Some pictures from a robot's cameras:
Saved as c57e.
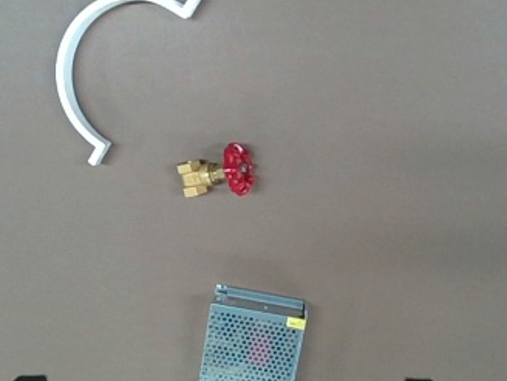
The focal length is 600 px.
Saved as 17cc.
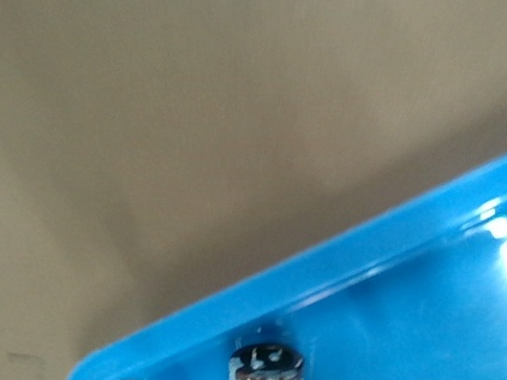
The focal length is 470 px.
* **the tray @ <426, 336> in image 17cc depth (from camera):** 17.9 centimeters
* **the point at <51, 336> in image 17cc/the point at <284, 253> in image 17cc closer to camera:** the point at <284, 253> in image 17cc
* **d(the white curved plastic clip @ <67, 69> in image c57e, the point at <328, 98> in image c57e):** 26.2 centimeters
